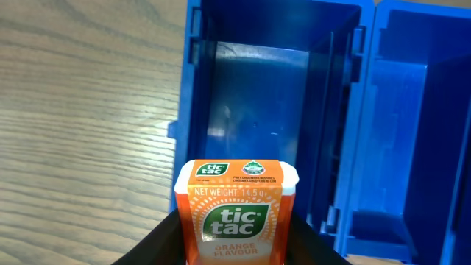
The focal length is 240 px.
Seen from the gripper's frame, the fingertips reach the orange candy box at (237, 210) by moving 0.00 metres right, 0.02 metres up and 0.01 metres back.
